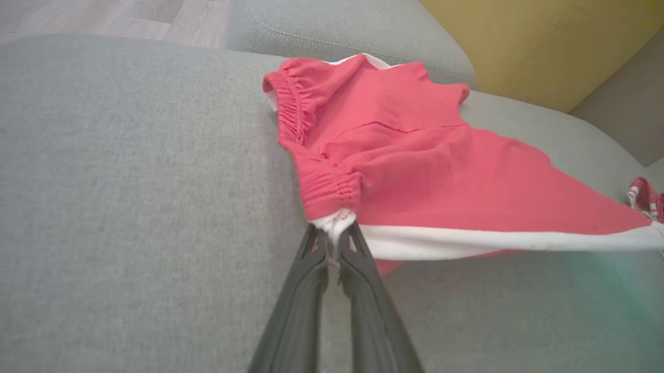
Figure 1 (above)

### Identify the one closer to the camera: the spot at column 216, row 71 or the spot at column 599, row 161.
The spot at column 216, row 71.

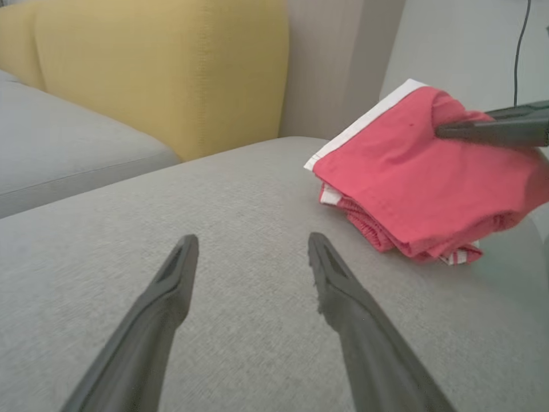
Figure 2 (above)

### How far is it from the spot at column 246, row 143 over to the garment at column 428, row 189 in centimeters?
Around 53.6 cm.

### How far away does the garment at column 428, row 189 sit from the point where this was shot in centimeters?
Around 25.5 cm.

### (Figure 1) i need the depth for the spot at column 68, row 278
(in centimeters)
Around 12.3 cm.

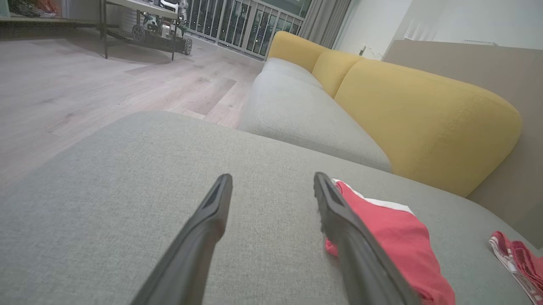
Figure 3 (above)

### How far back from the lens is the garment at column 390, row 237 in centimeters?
Around 25.0 cm.

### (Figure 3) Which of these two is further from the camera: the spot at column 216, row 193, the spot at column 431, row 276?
The spot at column 431, row 276.

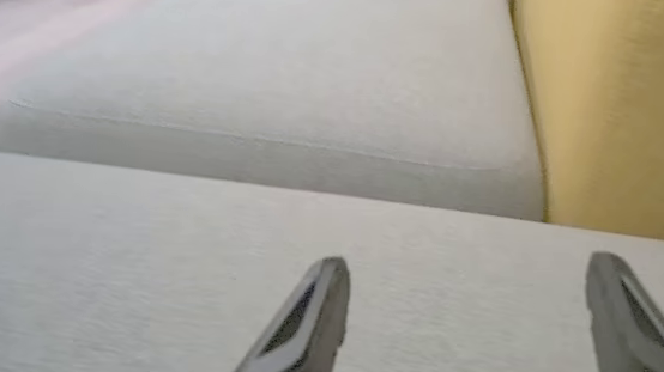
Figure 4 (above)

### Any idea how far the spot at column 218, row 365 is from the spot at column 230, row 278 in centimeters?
Around 6.6 cm.

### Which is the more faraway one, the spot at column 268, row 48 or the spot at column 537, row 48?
The spot at column 537, row 48.

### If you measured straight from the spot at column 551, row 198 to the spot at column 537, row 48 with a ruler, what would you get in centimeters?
Around 38.6 cm.

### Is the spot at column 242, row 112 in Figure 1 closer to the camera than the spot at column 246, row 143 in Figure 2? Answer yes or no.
Yes.

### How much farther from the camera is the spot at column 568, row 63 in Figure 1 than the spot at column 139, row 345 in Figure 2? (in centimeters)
48.9 cm.

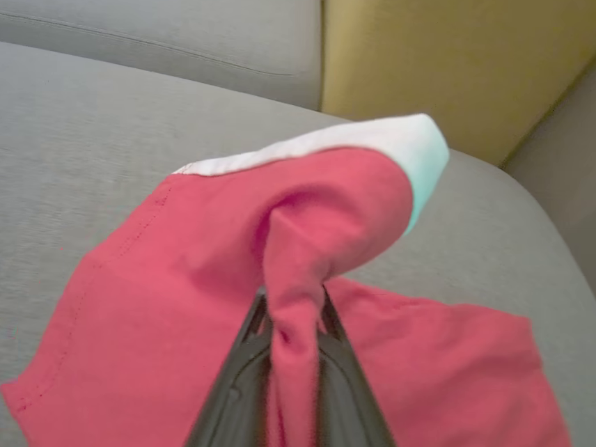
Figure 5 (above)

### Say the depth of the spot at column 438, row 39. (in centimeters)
Around 43.7 cm.

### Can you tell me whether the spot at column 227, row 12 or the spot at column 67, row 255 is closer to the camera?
The spot at column 67, row 255.

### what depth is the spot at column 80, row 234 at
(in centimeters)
Around 23.1 cm.

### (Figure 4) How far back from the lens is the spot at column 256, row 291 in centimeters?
Around 32.8 cm.

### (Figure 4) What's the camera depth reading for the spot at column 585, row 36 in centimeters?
Around 58.4 cm.

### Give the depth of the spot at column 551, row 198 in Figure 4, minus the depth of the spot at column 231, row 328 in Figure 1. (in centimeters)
45.9 cm.

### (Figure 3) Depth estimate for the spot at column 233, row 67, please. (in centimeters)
Around 301.7 cm.

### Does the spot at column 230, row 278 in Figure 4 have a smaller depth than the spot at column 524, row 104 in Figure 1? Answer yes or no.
Yes.

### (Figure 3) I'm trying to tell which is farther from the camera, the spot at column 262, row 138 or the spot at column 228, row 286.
The spot at column 262, row 138.

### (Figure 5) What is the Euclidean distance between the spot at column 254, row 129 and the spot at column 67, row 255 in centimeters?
Around 21.8 cm.

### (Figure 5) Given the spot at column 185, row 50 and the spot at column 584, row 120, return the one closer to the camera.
The spot at column 584, row 120.

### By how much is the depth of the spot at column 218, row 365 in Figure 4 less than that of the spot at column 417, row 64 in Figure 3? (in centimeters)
103.8 cm.

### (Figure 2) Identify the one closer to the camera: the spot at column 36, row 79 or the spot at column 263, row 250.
The spot at column 263, row 250.

